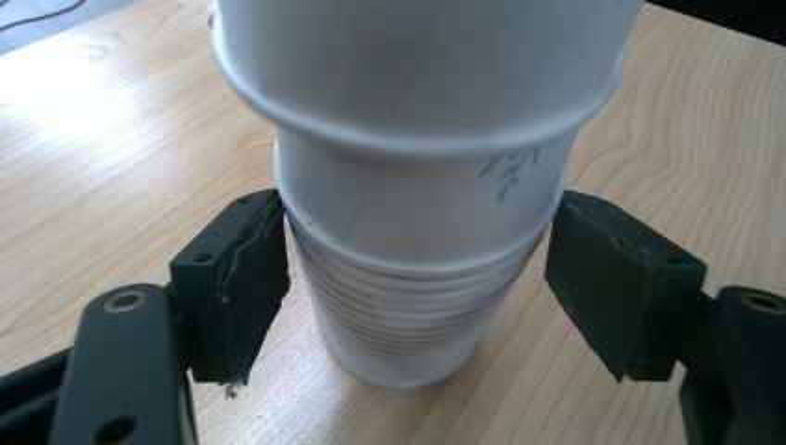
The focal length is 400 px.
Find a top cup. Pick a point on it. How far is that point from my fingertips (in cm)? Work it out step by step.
Where the fingertips would meet: at (427, 249), depth ≈ 11.4 cm
Top cup: at (410, 76), depth ≈ 4.7 cm
Ahead = object depth − fingertip depth = 4.7 − 11.4 = -6.7 cm
Right of the fingertips ≈ -0.8 cm
Down from the fingertips ≈ -2.5 cm
Straight-line distance = √(ahead² + right² + down²) = √((-6.7)² + (-0.8)² + (-2.5)²) = 7.2 cm
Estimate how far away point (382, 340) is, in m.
0.105
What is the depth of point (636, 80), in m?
0.287
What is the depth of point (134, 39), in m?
0.293
